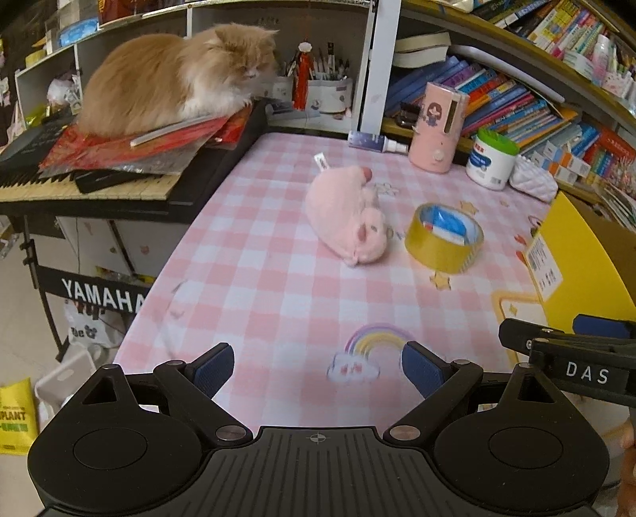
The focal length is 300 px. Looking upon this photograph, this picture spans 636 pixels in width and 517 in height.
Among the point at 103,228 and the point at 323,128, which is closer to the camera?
the point at 323,128

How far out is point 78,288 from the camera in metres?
0.711

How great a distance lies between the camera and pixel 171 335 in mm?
228

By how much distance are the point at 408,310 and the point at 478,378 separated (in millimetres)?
194

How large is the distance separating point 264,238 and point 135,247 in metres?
0.873

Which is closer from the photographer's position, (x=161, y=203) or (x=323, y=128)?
(x=161, y=203)

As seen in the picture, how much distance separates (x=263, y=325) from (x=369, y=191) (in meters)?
0.169

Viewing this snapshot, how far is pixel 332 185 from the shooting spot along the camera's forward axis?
28.8cm

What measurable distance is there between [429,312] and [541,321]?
6.14 inches

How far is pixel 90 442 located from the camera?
0.044 meters

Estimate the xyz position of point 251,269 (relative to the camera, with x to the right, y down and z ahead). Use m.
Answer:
(-0.067, -0.005, 0.290)

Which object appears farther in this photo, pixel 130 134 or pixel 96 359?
pixel 96 359

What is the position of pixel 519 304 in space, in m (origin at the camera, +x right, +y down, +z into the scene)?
(0.234, 0.035, 0.291)

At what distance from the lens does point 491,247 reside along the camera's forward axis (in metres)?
0.360

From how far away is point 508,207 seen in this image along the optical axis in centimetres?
45.4

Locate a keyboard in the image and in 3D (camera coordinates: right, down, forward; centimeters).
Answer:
[140, 190], at (-25.1, -11.8, 35.3)

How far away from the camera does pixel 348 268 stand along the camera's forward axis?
30.3 centimetres

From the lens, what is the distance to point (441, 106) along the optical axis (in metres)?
0.409
